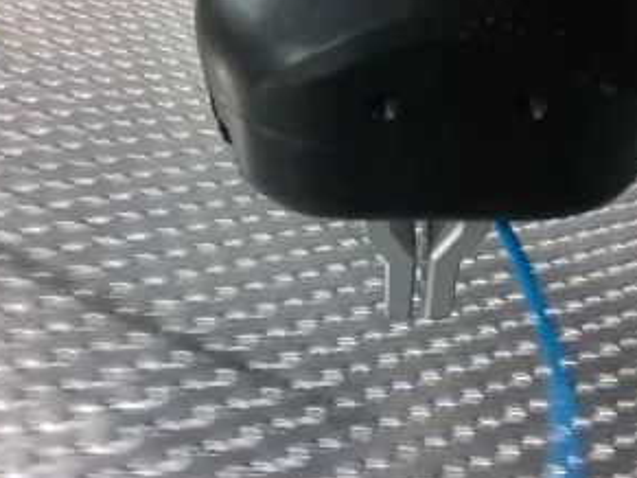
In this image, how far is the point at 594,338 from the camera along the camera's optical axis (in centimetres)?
32.7

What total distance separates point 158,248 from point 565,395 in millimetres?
200

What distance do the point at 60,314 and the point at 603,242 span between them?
29.1 cm

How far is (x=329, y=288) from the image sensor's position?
1.059ft

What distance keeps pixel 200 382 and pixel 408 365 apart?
9.1 centimetres

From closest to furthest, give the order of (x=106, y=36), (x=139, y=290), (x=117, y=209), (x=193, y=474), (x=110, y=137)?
(x=193, y=474)
(x=139, y=290)
(x=117, y=209)
(x=110, y=137)
(x=106, y=36)

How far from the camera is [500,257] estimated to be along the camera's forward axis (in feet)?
1.17

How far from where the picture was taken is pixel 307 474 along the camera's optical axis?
0.26 m

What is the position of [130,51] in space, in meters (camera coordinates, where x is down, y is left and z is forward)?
(-0.117, 0.117, 0.433)

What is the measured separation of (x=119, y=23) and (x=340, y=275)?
245 mm

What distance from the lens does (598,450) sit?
0.923 feet

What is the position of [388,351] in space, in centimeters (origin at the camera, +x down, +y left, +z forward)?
(5.2, -3.2, 30.1)

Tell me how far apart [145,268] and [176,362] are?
5.3cm

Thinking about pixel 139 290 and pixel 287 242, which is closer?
pixel 139 290

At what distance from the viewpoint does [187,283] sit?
1.019 ft

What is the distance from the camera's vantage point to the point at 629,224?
397 mm

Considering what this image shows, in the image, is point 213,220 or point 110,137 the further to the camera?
point 110,137

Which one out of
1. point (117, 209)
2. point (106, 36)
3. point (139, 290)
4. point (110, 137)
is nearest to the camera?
point (139, 290)

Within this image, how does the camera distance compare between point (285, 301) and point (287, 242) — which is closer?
point (285, 301)

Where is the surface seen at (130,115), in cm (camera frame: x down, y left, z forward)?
(-7.0, 10.6, 38.8)

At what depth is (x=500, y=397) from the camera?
0.29 m

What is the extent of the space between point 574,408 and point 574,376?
2.0 cm

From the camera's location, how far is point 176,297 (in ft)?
1.00
